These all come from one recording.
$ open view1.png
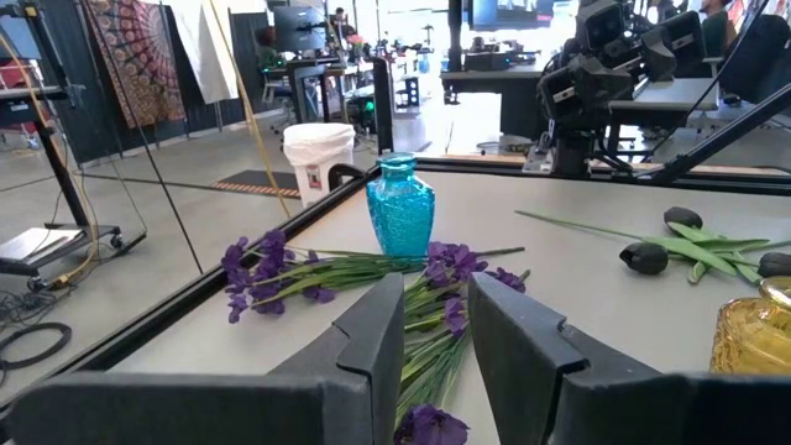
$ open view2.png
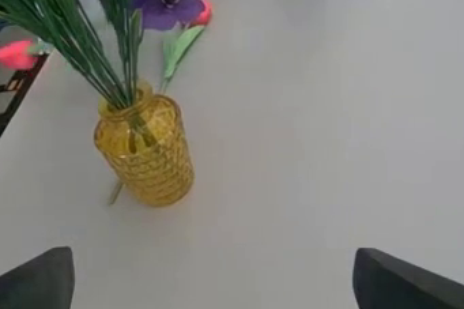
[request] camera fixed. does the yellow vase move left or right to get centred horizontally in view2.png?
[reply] right
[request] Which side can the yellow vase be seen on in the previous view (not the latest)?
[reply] right
